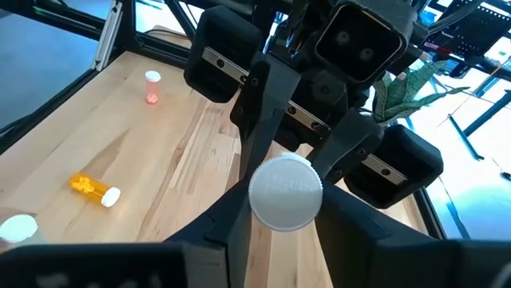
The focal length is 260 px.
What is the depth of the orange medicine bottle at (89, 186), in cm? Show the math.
True span ≈ 7.2 cm
Opposite edges: (70, 177), (117, 200)
Span in the image = √((117 - 70)² + (200 - 177)²) = 52 px
Distance from the camera = focal length × true span / span in the image = 260 × 7.2 / 52 = 36.0 cm
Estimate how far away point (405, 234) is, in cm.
6.1
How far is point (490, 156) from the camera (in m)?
2.730
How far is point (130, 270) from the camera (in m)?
0.036
